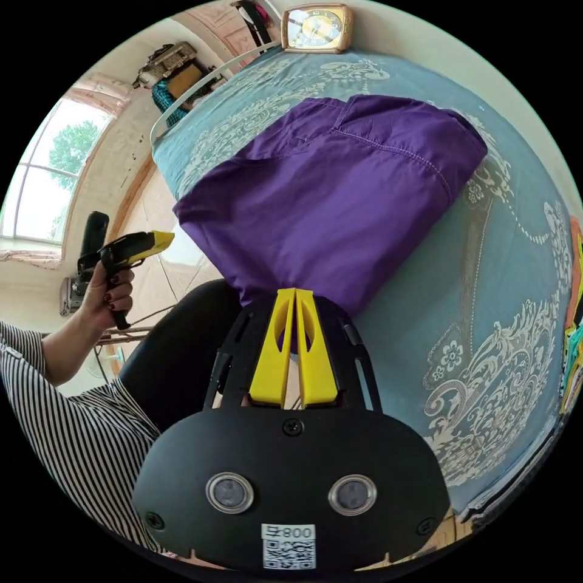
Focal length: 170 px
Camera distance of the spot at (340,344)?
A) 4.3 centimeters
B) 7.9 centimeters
B) 7.9 centimeters
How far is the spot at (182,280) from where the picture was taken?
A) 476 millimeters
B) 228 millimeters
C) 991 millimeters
C) 991 millimeters
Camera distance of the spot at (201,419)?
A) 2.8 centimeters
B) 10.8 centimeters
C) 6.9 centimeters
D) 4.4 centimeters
D) 4.4 centimeters
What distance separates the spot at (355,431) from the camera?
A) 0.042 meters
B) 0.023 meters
A) 0.042 meters
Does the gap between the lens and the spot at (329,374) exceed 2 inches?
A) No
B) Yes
B) Yes
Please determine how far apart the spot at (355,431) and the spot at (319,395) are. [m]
0.020 meters
